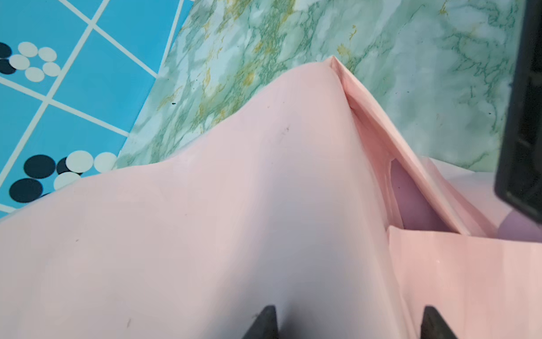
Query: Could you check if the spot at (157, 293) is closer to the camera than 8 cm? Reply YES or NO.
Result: NO.
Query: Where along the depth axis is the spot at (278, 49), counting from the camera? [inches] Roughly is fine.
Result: 11 in.
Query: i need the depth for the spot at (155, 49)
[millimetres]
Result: 457 mm.
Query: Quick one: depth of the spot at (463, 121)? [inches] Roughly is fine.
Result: 6 in.
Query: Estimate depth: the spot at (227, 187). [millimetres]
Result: 138 mm.
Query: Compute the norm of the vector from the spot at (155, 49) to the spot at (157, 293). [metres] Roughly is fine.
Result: 0.40 m.
